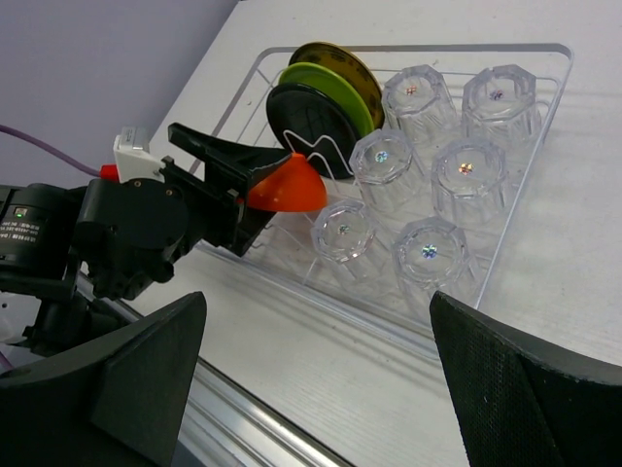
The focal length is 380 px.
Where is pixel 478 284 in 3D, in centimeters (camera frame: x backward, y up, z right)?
(-39.4, -4.6, 16.5)

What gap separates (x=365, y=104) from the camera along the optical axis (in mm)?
436

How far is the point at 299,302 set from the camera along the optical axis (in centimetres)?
48.7

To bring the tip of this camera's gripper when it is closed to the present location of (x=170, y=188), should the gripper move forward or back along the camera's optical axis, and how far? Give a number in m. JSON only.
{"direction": "forward", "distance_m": 0.138}

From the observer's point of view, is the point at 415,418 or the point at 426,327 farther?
the point at 426,327

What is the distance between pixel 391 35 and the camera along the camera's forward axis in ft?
1.993

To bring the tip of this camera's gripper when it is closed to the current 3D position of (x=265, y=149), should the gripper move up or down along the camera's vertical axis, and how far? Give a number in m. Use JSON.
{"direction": "up", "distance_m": 0.108}

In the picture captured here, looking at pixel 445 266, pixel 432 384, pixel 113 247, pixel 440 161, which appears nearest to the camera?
pixel 113 247

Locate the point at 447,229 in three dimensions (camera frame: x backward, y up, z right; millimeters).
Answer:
(-320, 9, 108)

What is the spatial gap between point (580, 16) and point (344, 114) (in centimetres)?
32.8

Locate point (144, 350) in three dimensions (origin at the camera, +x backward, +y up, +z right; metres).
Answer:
(-0.097, -0.028, -0.045)

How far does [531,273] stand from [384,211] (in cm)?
15.9

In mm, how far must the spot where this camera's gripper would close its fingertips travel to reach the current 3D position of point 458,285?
202

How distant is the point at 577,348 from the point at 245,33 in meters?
0.821

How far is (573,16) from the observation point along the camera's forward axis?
47.1cm

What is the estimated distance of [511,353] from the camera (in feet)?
0.278

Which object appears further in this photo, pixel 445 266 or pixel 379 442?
pixel 379 442

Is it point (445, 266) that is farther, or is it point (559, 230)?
point (559, 230)

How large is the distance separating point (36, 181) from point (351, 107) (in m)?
0.624

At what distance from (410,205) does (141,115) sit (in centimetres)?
64.8

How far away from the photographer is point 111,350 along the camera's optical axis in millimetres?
87

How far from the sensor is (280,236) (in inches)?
21.50

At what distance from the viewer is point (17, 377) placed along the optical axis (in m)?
0.069

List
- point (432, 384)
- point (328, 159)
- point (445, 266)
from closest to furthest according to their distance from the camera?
point (445, 266)
point (432, 384)
point (328, 159)

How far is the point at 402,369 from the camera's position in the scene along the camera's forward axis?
1.307ft

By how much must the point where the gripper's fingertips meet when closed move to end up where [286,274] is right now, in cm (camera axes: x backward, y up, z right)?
(-36.6, -2.9, -4.2)

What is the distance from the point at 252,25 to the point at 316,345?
0.704 m
